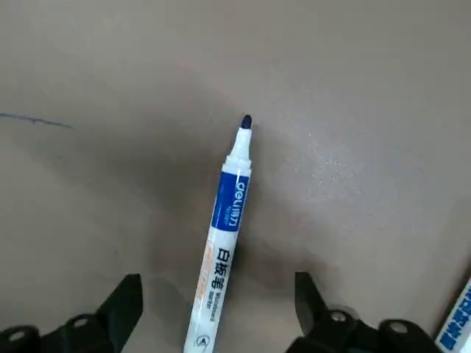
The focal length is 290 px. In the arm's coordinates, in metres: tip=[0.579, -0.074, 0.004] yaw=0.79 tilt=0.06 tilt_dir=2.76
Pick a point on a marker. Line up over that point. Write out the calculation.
Marker: pixel (224, 235)
Where the gripper would land: (220, 277)
Gap right in the image ≈ 0.004 m
Gap up in the image ≈ 0.026 m
Image right, in the arm's axes = (cos(yaw), sin(yaw)) = (cos(0.79), sin(0.79)) = (0.704, 0.710)
Image up, in the arm's axes = (-sin(yaw), cos(yaw)) = (-0.710, 0.704)
Move = gap right · image right + gap up · image up = 0.004 · (0.704, 0.710) + 0.026 · (-0.710, 0.704) = (-0.016, 0.021) m
Target = tip + move = (0.579, -0.074) + (-0.016, 0.021) = (0.563, -0.053) m
Distance to move = √((-0.016)² + 0.021²) = 0.026 m
Lined up before moving (within 0.02 m)? 0.026 ≥ 0.02, so no
